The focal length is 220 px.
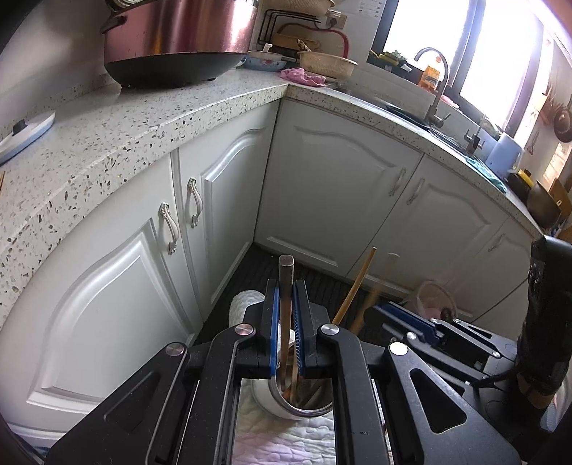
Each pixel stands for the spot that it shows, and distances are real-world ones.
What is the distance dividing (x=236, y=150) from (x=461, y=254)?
0.90 meters

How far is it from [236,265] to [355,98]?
75.1 centimetres

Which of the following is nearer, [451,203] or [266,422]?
[266,422]

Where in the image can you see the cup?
[287,404]

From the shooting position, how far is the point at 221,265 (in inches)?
27.37

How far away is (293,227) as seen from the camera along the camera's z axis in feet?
2.95

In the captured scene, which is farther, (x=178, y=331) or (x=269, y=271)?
(x=269, y=271)

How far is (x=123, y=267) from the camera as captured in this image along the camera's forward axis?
23.8 centimetres

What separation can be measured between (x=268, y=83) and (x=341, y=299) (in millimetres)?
910

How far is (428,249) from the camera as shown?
2.448ft

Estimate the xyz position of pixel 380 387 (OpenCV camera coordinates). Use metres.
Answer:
(0.034, 0.056, 0.061)

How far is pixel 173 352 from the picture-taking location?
63mm

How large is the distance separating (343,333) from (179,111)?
0.934 feet

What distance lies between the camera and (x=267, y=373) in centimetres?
6.8

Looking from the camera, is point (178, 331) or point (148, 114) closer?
point (148, 114)

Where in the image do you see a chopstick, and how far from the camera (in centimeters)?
(286, 308), 11.4 centimeters

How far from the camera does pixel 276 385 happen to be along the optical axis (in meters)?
0.17

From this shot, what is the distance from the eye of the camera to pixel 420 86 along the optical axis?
2.638 feet

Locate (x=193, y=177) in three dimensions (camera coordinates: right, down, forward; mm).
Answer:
(-152, -91, 338)
